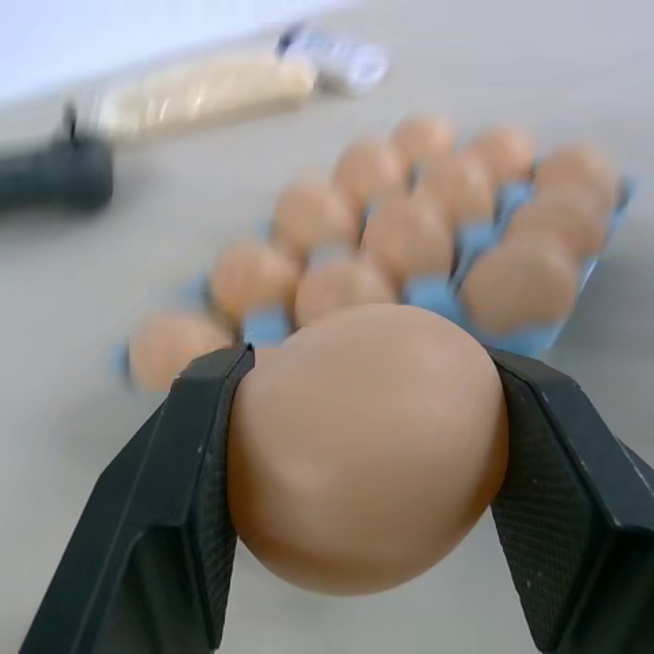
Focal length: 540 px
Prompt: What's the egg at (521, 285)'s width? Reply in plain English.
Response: 45 mm wide.

